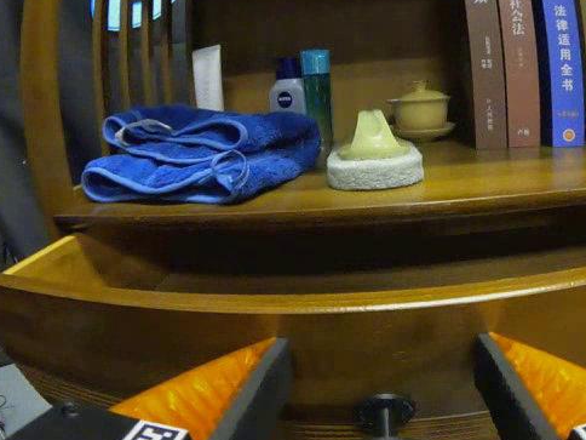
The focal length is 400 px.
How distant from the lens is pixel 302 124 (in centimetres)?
37.9

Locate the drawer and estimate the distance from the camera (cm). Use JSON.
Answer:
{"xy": [385, 313], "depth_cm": 13.5}

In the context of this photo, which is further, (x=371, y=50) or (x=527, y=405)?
(x=371, y=50)

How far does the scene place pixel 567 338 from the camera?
0.413 feet

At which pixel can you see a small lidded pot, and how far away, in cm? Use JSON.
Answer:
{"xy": [420, 109], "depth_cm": 44.3}

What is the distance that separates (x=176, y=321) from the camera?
0.15 m

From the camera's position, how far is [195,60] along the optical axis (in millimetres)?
503

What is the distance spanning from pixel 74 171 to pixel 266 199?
1.00m

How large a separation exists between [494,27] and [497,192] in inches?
9.50

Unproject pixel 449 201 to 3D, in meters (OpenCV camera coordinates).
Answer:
(0.096, -0.012, 0.231)

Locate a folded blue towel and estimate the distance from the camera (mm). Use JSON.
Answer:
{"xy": [197, 153], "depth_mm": 307}

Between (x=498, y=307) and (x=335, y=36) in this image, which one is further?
(x=335, y=36)

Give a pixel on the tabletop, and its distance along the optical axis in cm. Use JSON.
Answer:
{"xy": [518, 177], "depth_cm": 25.6}

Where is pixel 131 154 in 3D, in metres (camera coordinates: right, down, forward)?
(-0.144, -0.061, 0.324)

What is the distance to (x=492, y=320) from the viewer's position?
129mm

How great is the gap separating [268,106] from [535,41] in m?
0.39

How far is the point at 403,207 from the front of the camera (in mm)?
237

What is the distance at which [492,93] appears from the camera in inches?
13.97

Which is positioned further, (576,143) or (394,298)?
(576,143)

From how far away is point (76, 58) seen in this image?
899mm
